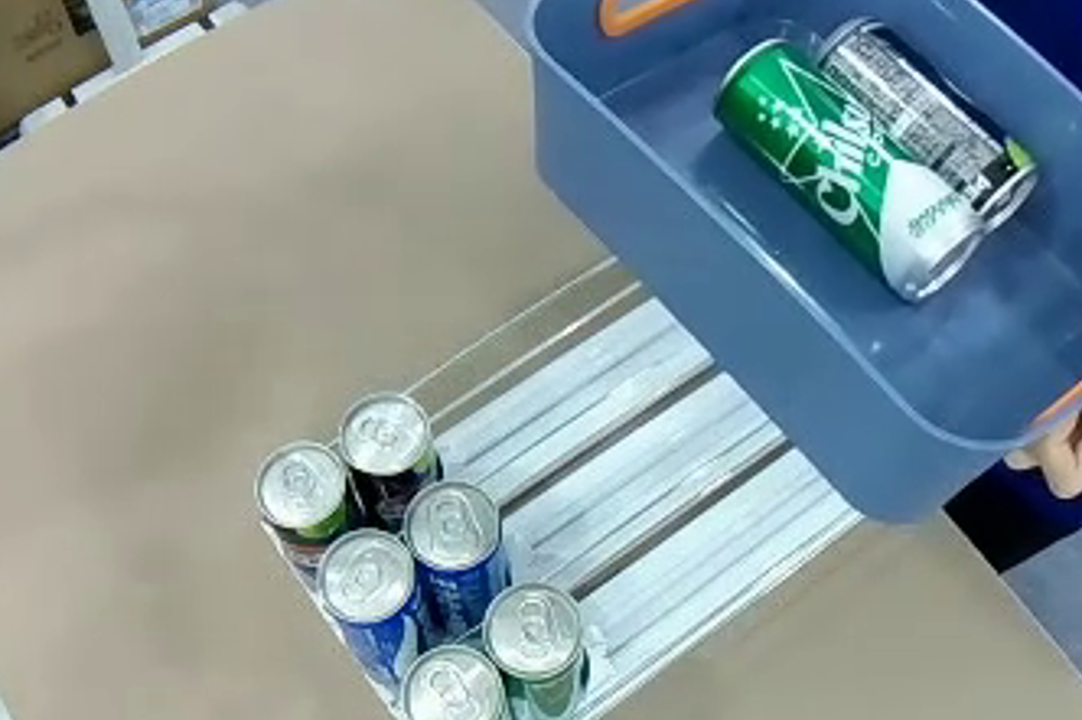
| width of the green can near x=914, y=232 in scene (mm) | 47 |
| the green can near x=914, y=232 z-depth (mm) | 483 |
